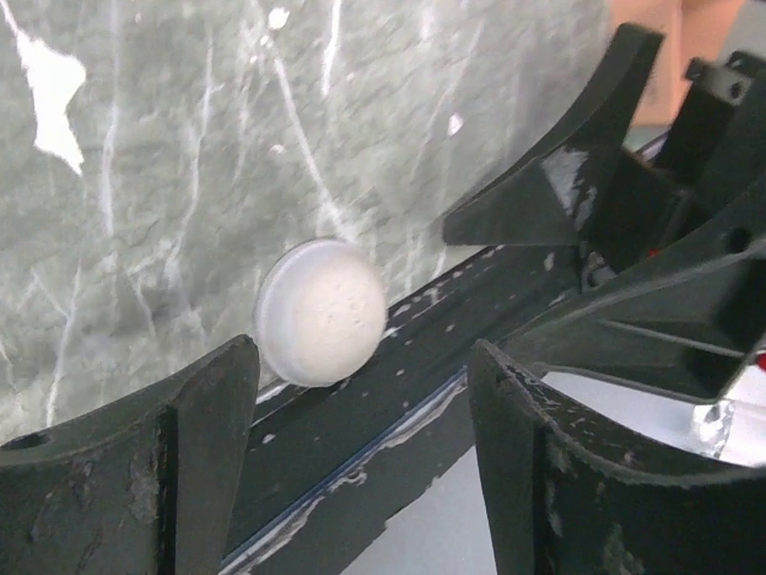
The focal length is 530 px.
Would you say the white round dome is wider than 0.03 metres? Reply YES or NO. YES
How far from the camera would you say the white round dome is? approx. 0.217 metres
